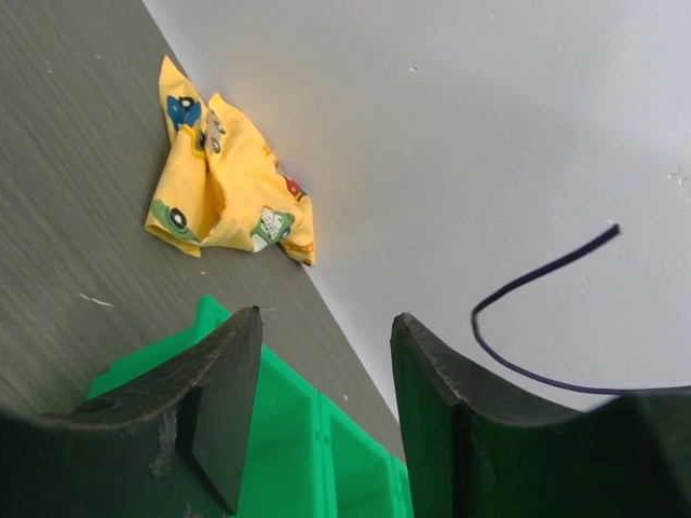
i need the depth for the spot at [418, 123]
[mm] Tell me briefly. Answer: 574 millimeters.
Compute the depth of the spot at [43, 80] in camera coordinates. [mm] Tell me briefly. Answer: 316 millimeters.
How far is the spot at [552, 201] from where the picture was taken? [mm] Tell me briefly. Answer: Roughly 596 millimeters.
